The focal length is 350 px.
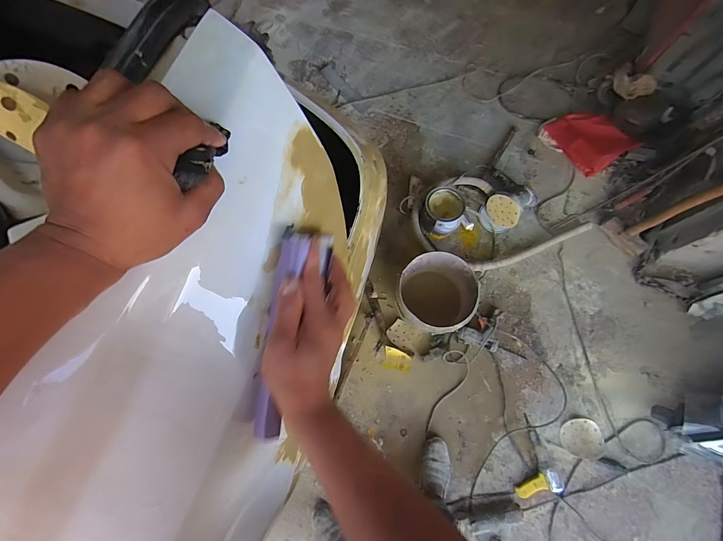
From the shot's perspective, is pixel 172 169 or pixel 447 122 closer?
pixel 172 169

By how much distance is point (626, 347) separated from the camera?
1.295 m

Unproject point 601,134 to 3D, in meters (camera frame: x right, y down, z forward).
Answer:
(1.022, -0.579, 1.480)

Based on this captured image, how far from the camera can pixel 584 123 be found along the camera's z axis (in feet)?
5.015

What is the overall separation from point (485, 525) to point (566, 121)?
5.330 ft

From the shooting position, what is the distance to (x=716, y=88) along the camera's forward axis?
4.623 ft

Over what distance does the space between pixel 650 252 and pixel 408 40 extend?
1.465 metres

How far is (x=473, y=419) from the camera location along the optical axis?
124.7cm

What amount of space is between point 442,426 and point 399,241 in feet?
2.371

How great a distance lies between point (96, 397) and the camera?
0.969ft

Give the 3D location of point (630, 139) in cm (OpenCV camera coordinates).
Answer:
(109.6, -53.7, 141.7)

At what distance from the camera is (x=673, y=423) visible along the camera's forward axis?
1.135m

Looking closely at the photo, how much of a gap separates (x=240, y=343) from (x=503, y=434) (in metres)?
1.173

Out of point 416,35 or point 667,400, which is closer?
point 667,400

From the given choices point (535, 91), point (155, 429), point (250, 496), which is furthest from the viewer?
point (535, 91)

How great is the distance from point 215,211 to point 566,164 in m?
1.649

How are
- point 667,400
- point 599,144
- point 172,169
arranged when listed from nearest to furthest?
point 172,169, point 667,400, point 599,144

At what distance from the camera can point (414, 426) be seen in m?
1.246

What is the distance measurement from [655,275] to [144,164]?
171.2 centimetres

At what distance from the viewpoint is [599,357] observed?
1292mm

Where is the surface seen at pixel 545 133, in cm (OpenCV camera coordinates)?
(83.5, -62.0, 157.5)

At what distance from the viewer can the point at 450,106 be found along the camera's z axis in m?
1.634

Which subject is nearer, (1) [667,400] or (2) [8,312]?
(2) [8,312]
